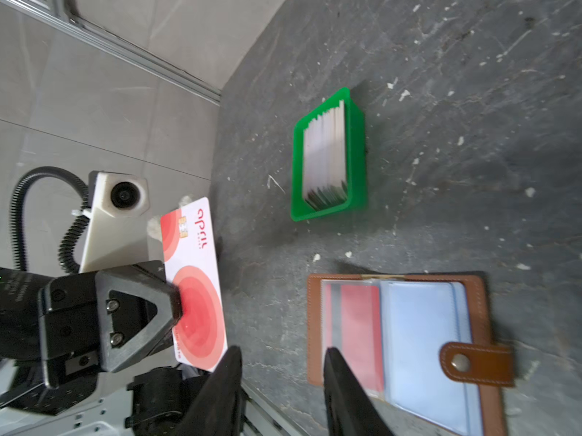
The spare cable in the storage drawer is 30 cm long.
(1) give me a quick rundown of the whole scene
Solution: A dark, scuffed work surface has a green tray of upright whitish cards and a brown wallet-like holder with red and pale blue cards in it. On the left, another robot arm with a camera is holding a red and white card. Two dark gripper fingers poke in from the bottom edge, and there's light tiled floor beyond the surface.
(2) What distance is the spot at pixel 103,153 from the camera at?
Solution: ~65.0 cm.
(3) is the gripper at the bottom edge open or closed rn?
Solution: Open, fingers apart
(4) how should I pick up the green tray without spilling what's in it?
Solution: Grip the sides, keep it level
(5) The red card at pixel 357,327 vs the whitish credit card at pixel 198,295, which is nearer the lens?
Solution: The whitish credit card.
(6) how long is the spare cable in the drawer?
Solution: The spare cable is 30 cm long.
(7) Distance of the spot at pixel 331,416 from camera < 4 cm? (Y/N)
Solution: N.
